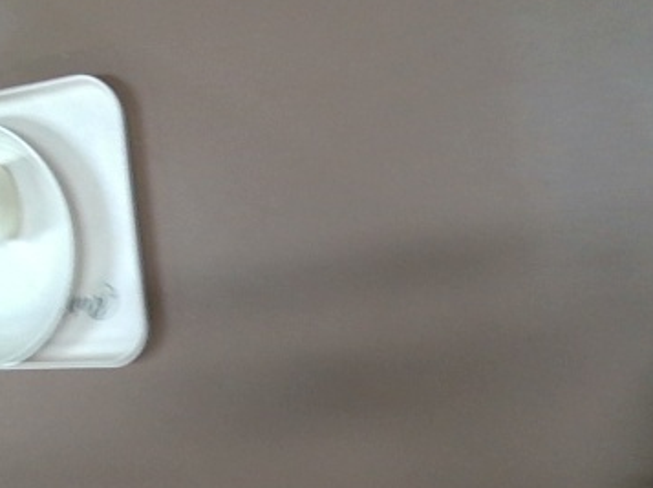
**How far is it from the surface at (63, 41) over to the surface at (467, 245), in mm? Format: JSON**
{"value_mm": 338}

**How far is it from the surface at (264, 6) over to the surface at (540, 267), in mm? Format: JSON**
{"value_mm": 250}

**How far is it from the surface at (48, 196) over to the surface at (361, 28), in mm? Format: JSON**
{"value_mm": 272}

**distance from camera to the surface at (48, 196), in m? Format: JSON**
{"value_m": 0.543}

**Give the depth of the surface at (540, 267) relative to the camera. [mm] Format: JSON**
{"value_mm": 440}

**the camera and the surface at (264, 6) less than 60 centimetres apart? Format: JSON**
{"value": true}

